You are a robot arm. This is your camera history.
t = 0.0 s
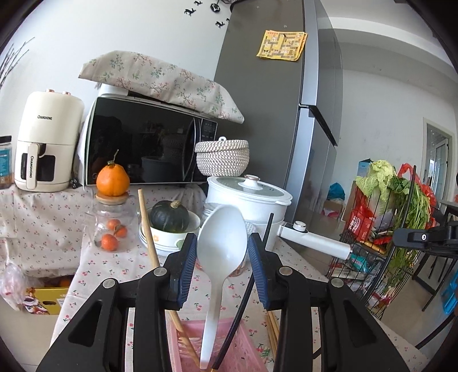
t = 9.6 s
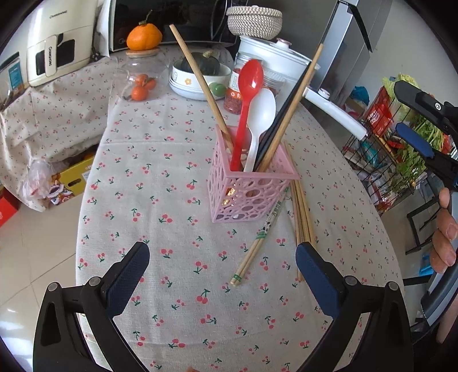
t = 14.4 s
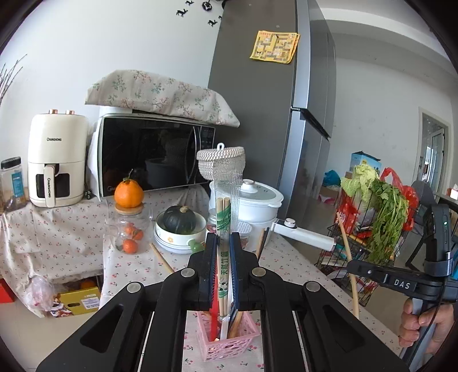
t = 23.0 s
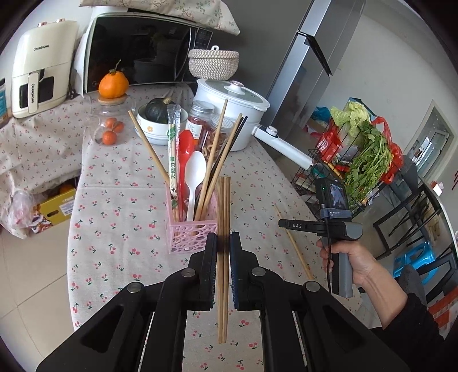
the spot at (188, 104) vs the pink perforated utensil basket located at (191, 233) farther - The spot at (188, 104).
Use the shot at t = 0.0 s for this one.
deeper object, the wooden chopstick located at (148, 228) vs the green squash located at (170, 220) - The green squash.
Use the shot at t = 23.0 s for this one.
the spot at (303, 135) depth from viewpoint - 218.5 cm.
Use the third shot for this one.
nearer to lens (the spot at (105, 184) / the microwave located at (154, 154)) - The spot at (105, 184).
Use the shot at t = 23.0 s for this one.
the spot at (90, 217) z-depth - 25.9 cm.
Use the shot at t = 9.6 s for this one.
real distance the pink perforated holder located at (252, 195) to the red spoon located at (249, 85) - 11.9 cm.
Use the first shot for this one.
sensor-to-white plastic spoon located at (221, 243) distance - 13.6 cm.
